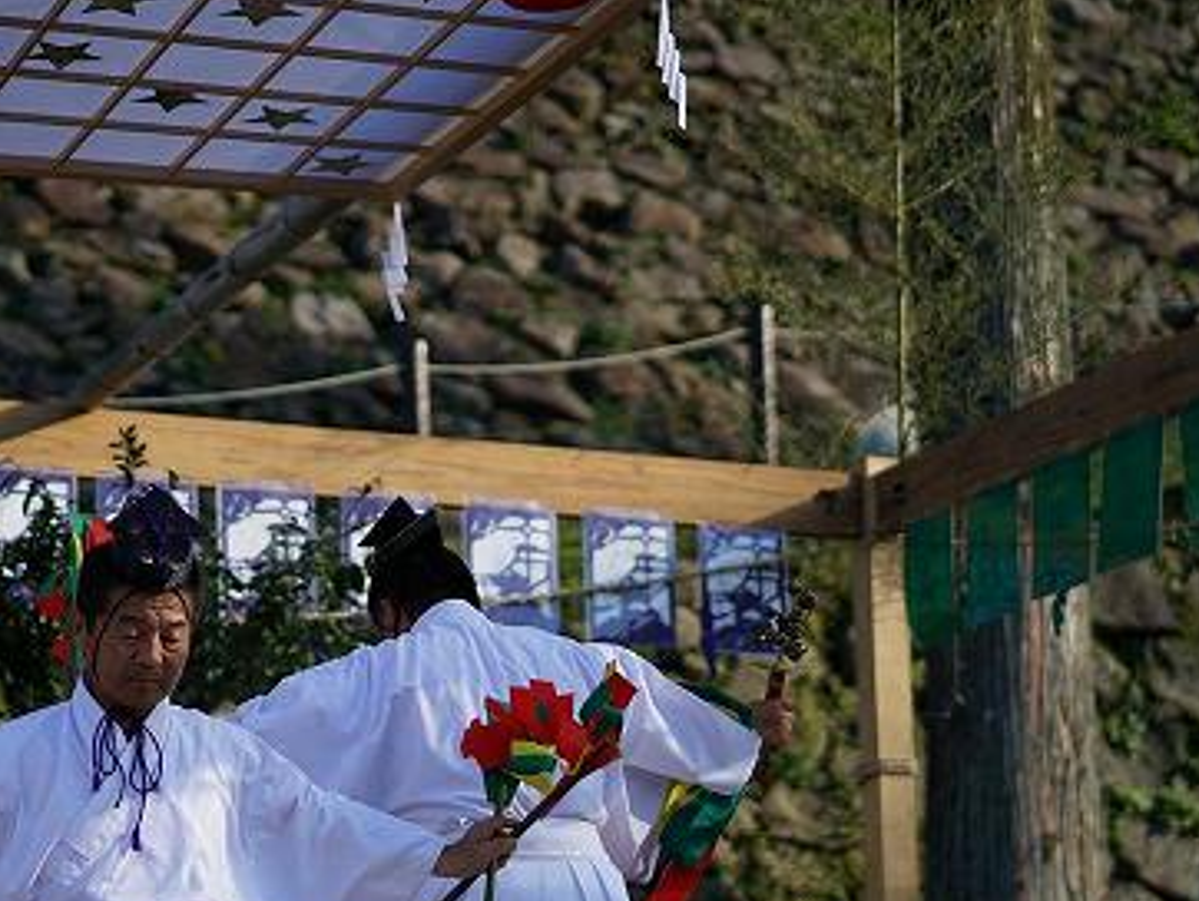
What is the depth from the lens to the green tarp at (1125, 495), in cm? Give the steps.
Opposite edges: (1134, 425), (1128, 563)
True size across the line of sight ≈ 35.1 cm
Size in the image = √((1134 - 1128)² + (563 - 425)²) = 138 px
Focal length ≈ 3100 px
Distance from the camera = focal length · true size / size in the image = 3100 · 35.1 / 138 = 788.5 cm
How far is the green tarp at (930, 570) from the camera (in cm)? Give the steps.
Opposite edges: (927, 517), (931, 642)
True size across the line of sight ≈ 35.3 cm
Size in the image = √((931 - 927)² + (642 - 517)²) = 125 px
Distance from the camera = focal length · true size / size in the image = 3100 · 35.3 / 125 = 875.4 cm
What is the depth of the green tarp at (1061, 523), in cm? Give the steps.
Opposite edges: (1060, 458), (1063, 591)
True size across the line of sight ≈ 35.3 cm
Size in the image = √((1063 - 1060)² + (591 - 458)²) = 133 px
Distance from the camera = focal length · true size / size in the image = 3100 · 35.3 / 133 = 822.8 cm
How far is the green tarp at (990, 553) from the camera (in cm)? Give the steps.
Opposite edges: (990, 489), (995, 620)
True size across the line of sight ≈ 35.8 cm
Size in the image = √((995 - 990)² + (620 - 489)²) = 131 px
Distance from the camera = focal length · true size / size in the image = 3100 · 35.8 / 131 = 847.2 cm
